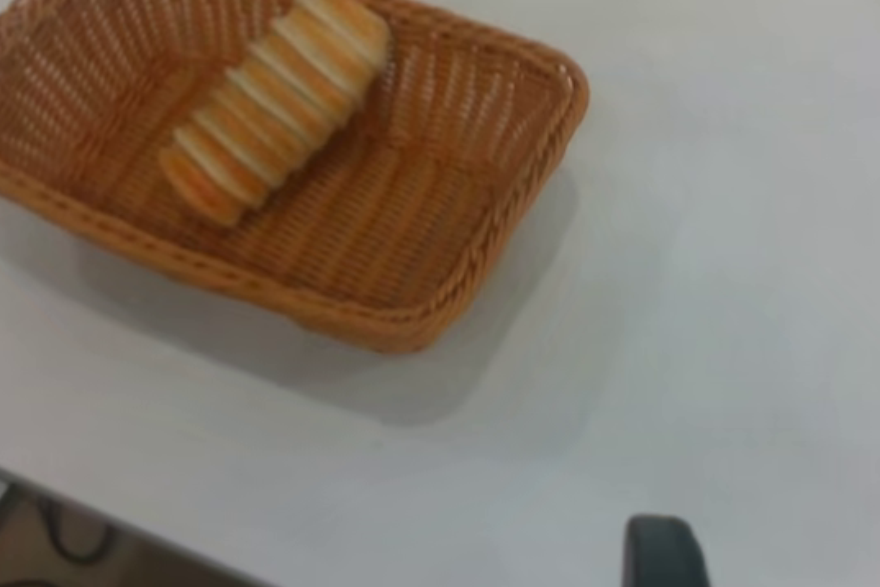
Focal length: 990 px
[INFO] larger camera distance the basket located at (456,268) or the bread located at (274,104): bread
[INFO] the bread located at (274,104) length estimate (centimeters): 14
